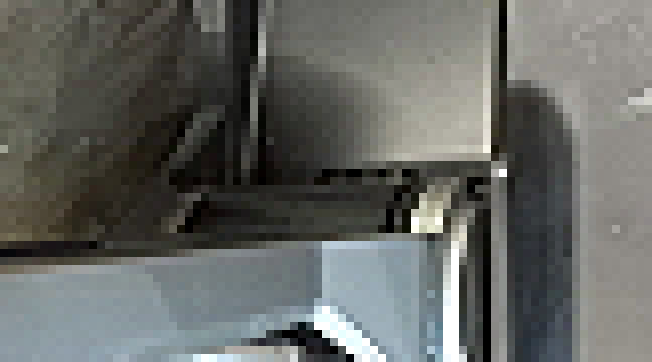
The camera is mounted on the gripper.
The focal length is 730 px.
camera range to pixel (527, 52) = 0.401 metres.
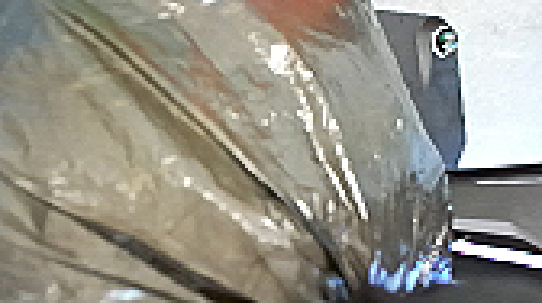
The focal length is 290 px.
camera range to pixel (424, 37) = 0.546 metres.
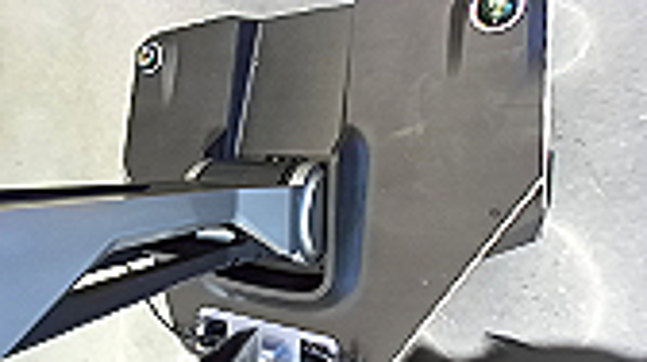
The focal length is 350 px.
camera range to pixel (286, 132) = 0.519 metres.
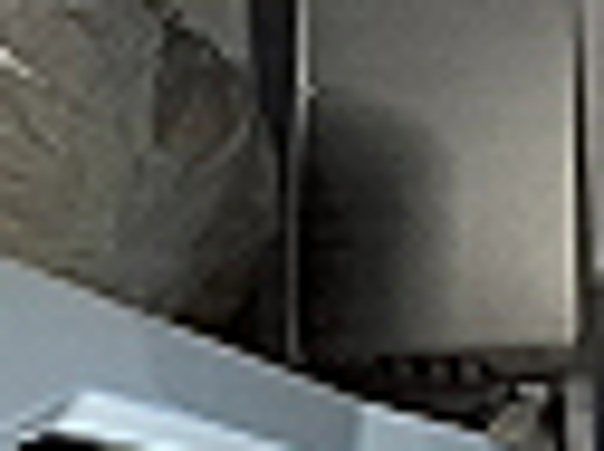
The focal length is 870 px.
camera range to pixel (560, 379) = 0.399 metres.
